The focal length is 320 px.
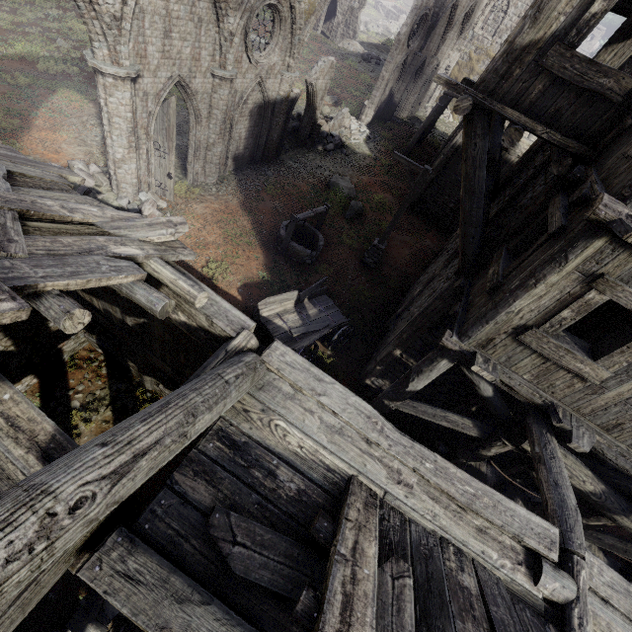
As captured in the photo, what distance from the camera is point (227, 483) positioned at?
324 centimetres

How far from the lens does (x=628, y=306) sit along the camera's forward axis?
4.24 m

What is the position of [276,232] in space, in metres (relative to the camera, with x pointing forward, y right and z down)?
(14.09, -1.78, -3.72)

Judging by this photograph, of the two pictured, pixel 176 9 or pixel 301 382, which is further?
pixel 176 9

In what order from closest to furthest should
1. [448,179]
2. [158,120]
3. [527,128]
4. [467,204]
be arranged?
[527,128] → [467,204] → [158,120] → [448,179]

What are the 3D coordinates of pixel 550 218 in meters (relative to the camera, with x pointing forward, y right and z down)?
(5.07, 3.77, -1.56)

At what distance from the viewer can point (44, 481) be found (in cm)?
161

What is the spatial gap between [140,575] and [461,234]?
7.48 m

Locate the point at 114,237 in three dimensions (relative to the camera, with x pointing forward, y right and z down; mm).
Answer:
(3719, -2377, -924)

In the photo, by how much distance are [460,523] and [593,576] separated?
5.57 ft

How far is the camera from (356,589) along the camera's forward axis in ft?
7.52

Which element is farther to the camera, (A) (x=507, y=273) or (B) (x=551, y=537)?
(A) (x=507, y=273)

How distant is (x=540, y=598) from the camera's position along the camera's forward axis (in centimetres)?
354

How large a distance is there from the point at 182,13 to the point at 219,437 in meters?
12.3

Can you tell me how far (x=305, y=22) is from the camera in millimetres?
13047

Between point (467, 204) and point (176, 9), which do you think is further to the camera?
point (176, 9)

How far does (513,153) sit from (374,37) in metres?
46.2

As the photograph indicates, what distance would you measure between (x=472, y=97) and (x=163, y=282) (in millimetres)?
5933

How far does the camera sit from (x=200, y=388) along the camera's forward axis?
9.32 feet

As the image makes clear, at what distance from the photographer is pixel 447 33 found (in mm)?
24703

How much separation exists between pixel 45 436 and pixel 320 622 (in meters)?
2.82

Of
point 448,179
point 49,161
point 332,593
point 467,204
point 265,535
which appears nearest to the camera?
point 332,593

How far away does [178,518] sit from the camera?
2.95m
